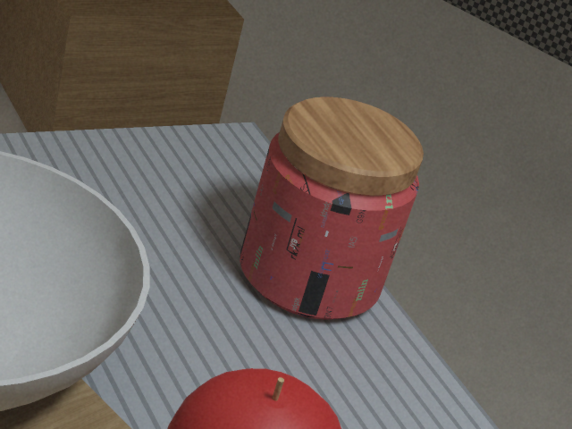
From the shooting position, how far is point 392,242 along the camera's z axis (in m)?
0.62

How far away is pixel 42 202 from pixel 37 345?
8.1cm

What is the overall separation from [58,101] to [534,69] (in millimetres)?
1321

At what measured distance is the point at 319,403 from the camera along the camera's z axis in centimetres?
48.1

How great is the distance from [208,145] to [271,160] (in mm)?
154

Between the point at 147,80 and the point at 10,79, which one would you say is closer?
the point at 147,80

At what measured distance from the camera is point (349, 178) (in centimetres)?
58.4

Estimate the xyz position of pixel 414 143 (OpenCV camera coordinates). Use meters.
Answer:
(0.066, -0.037, 0.618)

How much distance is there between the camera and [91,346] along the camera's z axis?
0.55 m

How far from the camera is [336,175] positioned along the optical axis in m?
0.58

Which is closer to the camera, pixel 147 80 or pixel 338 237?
pixel 338 237

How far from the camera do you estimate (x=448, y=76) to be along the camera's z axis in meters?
2.68

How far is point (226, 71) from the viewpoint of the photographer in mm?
2045

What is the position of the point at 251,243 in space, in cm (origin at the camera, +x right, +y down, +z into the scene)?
(-1.8, 1.5, 63.4)

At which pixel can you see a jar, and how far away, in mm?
(331, 207), 590 mm

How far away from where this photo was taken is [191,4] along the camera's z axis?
6.520 feet

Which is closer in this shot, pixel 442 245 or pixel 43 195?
pixel 43 195

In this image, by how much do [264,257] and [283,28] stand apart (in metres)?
2.10
